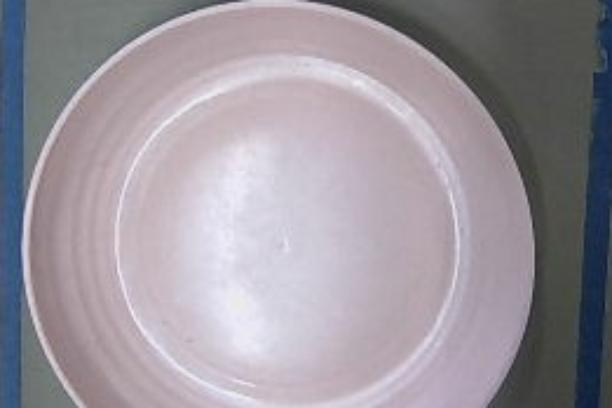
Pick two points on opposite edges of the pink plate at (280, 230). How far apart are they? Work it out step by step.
Actual size ≈ 20.7 cm
Edges: (24, 253), (533, 253)
Size in pixels = 533 - 24 = 509 px
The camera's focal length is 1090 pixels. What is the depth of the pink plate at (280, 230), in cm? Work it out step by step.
Depth = focal length · actual size / size in pixels = 1090 · 20.7 / 509 = 44.3 cm
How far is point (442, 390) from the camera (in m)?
0.445
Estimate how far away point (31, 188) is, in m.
0.433
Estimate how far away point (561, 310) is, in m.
0.449
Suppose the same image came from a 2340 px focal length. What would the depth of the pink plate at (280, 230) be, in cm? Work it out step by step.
Depth = focal length · actual size / size in pixels = 2340 · 20.7 / 509 = 95.2 cm
